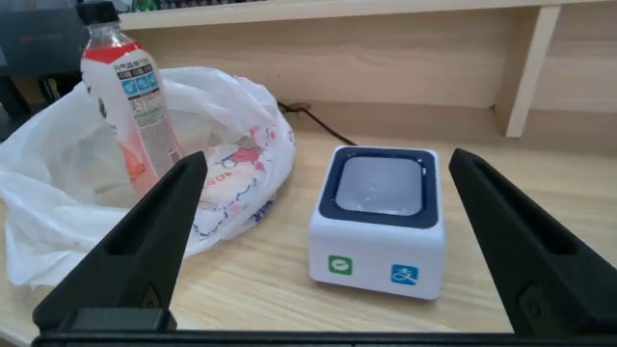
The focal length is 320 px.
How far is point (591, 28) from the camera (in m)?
0.382
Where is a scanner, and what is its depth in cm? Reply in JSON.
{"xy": [381, 226], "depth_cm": 21.4}
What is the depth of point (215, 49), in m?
0.607
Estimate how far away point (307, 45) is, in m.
0.539
